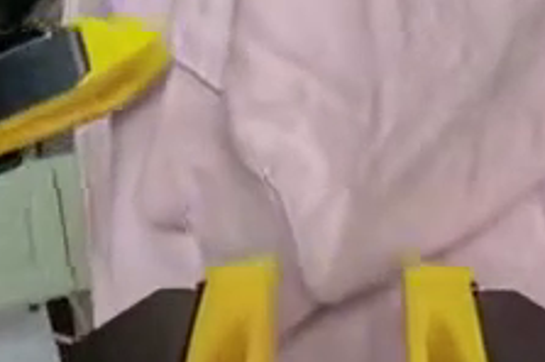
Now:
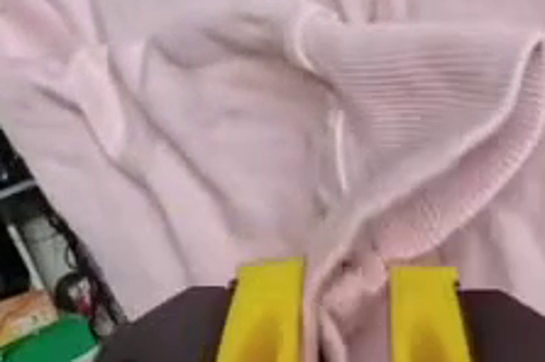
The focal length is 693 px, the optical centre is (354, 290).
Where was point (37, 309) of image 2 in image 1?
out of view
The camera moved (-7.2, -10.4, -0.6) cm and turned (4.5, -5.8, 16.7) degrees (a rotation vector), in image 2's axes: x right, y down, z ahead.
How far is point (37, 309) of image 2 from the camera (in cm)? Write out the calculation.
In image 1: out of view, so can't triangulate
Depth by eye ≈ 200.1 cm
